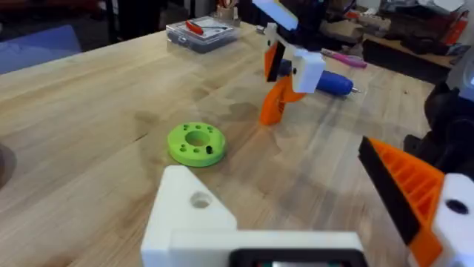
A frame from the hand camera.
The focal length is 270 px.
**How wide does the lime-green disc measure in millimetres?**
84 mm

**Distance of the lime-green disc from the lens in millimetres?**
428 mm

